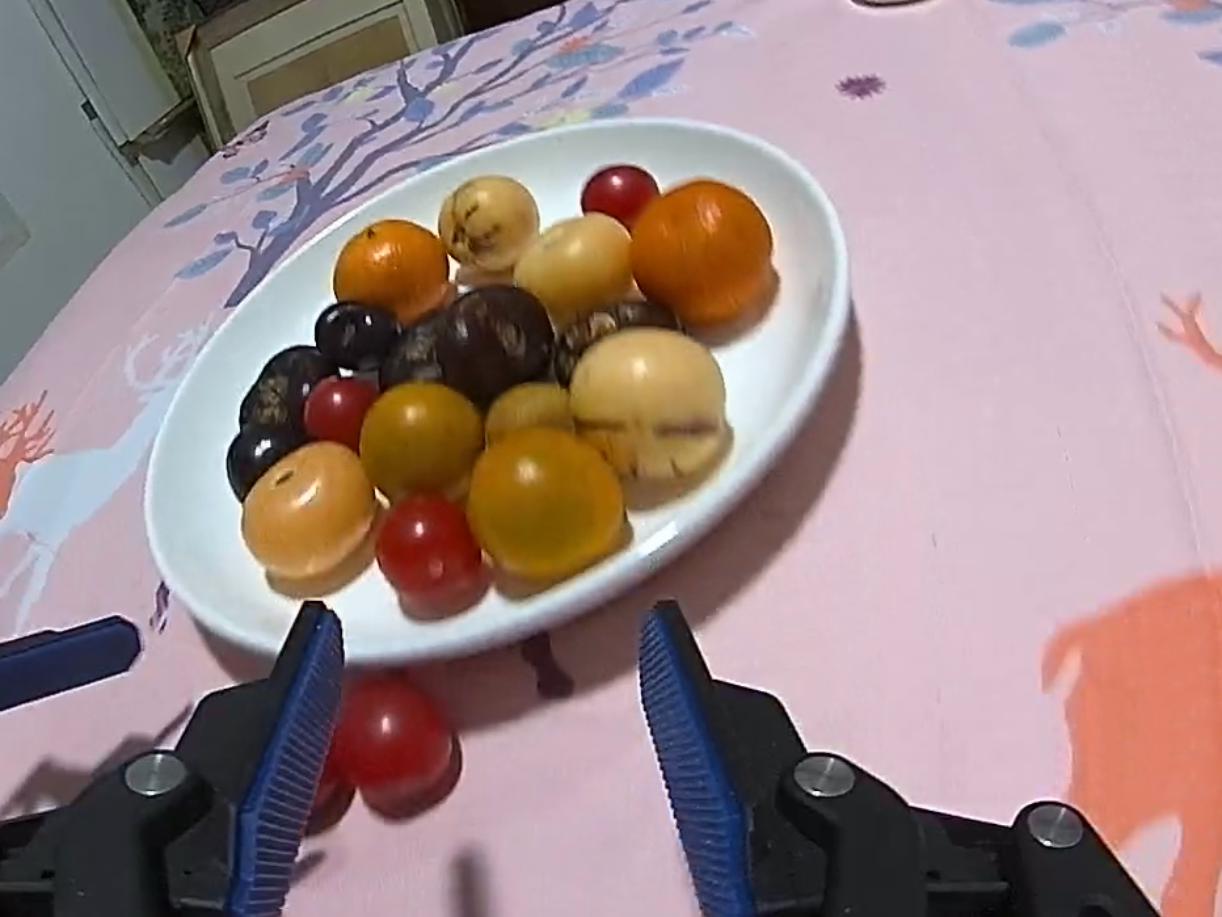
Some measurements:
Identify the one closer to the camera: the white plate near column 201, row 533 or the small tan round fruit near column 645, row 391. Answer in JSON. -> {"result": "small tan round fruit"}
Looking at the small tan round fruit near column 645, row 391, how wide is it, in centimeters? Answer in JSON. -> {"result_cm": 3.9}
Give me the depth of the tomato near column 340, row 403. (in centimeters) Answer in JSON. -> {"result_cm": 26.0}
